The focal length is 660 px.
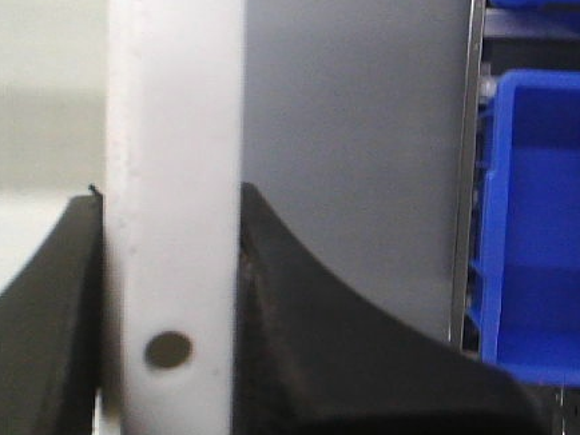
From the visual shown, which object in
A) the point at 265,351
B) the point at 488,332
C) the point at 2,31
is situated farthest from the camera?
the point at 488,332

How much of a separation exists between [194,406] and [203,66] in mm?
46

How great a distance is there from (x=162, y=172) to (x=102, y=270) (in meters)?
0.02

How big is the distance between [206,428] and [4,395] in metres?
0.03

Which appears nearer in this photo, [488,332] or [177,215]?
[177,215]

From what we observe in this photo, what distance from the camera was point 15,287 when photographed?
0.286 feet

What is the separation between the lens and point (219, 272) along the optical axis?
93 millimetres

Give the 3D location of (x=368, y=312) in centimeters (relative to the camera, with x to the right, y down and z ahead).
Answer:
(0.9, 1.1, 7.8)

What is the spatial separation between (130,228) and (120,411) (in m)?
0.02

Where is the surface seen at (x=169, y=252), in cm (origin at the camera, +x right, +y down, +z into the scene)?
(-1.7, 0.5, 9.1)

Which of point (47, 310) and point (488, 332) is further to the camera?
point (488, 332)

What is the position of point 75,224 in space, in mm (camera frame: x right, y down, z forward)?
(-34, 1, 105)

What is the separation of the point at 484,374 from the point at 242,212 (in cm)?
5.3

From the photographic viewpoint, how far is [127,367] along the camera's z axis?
3.50 inches

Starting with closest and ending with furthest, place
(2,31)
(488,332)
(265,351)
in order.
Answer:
1. (265,351)
2. (2,31)
3. (488,332)

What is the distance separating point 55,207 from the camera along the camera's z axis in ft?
0.94

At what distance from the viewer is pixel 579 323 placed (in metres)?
0.87

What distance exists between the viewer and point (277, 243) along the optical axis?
98 mm

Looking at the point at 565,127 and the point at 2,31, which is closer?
the point at 2,31

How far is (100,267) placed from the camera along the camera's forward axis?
3.82 inches

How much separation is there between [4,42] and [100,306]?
225 mm

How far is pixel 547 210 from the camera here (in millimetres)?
877

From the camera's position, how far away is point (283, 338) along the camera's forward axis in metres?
0.07
